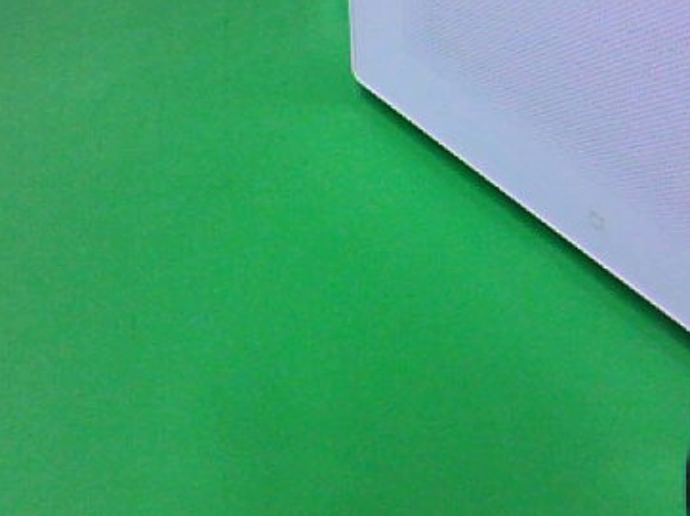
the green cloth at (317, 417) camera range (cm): 41.8
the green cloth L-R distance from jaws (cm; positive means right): -0.3
